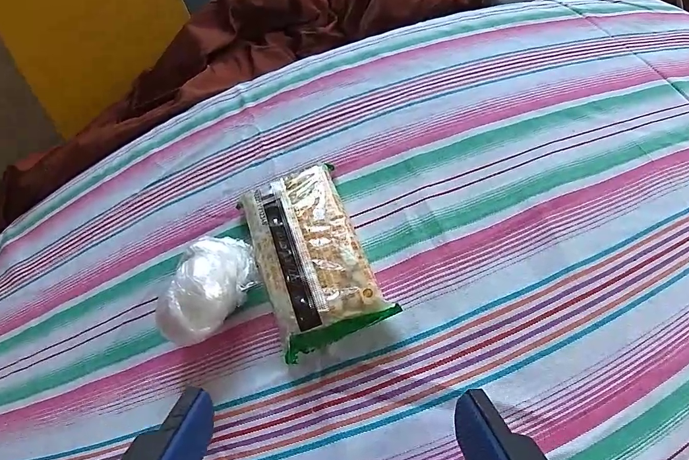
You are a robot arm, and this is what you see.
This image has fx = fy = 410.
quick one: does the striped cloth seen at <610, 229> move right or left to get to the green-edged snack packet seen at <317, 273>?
left
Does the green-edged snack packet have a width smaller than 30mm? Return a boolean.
false
